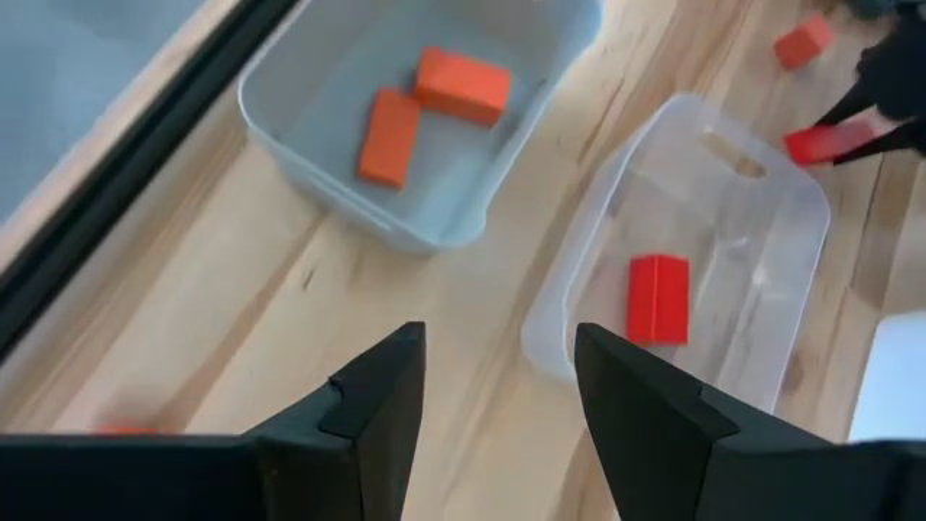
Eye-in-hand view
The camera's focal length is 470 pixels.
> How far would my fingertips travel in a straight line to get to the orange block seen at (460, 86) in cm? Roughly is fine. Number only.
24
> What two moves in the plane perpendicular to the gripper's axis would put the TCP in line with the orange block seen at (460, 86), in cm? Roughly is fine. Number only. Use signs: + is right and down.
-1, -6
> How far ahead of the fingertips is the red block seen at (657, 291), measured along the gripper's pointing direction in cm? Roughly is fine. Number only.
20
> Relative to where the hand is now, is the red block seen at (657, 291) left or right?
right
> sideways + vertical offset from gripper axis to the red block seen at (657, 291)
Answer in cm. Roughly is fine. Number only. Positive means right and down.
12, 7
